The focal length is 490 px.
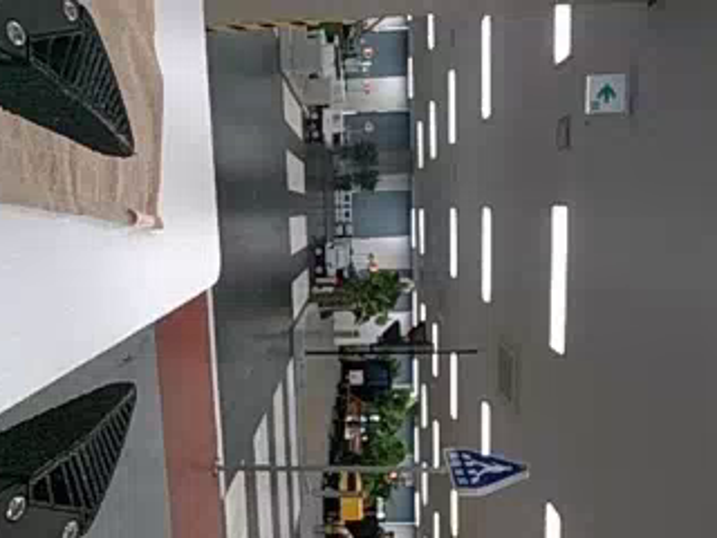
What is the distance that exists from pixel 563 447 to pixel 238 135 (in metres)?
3.892

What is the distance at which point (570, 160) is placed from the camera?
4.016 meters

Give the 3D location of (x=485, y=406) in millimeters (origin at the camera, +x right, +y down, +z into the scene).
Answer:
(1765, 1946, 7002)

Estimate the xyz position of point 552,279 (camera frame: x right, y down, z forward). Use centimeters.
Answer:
(171.2, 9.1, 446.0)

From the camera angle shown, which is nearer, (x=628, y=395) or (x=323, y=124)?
(x=628, y=395)

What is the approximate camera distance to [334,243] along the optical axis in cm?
978.6

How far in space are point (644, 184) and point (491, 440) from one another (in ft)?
15.402

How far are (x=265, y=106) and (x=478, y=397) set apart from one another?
16.756 feet

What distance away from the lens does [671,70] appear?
8.900 feet

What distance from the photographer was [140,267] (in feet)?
1.605

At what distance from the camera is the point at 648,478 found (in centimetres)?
304.5

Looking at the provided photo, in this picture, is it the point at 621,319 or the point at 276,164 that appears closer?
the point at 621,319

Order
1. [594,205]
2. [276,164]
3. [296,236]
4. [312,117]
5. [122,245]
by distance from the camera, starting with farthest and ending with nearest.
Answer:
1. [312,117]
2. [296,236]
3. [276,164]
4. [594,205]
5. [122,245]

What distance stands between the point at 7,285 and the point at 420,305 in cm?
960.1

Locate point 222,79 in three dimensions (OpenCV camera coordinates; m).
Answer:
(-1.046, -1.454, 3.651)

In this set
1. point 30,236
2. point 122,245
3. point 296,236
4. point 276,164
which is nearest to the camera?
point 30,236

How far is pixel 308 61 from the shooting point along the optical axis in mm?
7015

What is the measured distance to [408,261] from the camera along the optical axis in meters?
9.990

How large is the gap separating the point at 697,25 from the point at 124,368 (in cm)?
318.7

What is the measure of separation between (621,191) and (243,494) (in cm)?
354.0

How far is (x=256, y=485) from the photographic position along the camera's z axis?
4.272 m

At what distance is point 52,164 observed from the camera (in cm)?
34.0

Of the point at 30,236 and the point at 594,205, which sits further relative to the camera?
the point at 594,205
